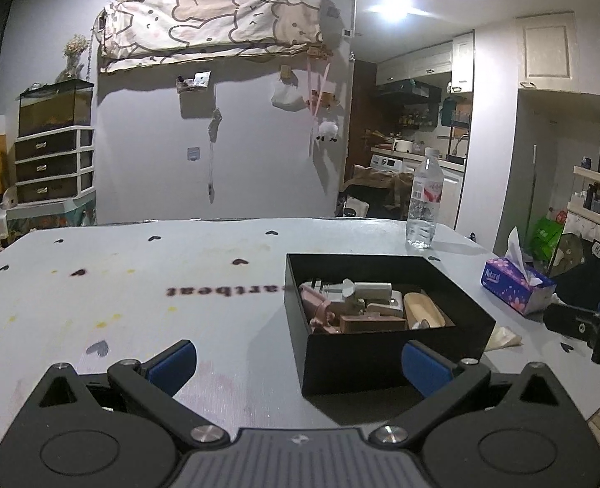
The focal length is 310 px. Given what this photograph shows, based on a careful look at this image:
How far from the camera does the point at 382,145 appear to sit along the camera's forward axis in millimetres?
3204

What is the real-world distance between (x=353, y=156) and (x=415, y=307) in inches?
134.68

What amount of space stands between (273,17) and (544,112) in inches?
68.00

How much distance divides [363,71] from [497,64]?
2023mm

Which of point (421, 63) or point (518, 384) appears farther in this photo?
point (421, 63)

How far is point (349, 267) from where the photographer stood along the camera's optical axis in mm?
412

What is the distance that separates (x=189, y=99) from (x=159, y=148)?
243mm

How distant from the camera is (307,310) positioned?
346 millimetres

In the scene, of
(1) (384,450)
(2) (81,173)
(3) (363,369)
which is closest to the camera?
(1) (384,450)

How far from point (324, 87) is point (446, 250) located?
0.943 meters

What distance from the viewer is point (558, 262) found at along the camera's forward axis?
1292 mm

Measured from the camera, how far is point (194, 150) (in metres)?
1.252

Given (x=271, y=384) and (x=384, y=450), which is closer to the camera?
(x=384, y=450)

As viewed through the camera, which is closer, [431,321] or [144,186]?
[431,321]

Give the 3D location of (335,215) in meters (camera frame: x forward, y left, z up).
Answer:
(1.469, -0.169, 0.134)

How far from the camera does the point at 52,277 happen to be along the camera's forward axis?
0.410m

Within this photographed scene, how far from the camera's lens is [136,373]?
79mm

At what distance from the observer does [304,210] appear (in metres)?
1.445

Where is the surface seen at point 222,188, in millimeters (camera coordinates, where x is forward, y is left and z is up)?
(1330, 340, 246)

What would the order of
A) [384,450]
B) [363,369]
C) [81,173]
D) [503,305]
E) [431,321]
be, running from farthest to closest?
1. [81,173]
2. [503,305]
3. [431,321]
4. [363,369]
5. [384,450]

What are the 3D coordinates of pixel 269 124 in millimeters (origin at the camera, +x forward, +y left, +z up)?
(1280, 129, 520)

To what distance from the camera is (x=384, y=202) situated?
1407 millimetres

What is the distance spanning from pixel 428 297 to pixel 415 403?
0.572 feet
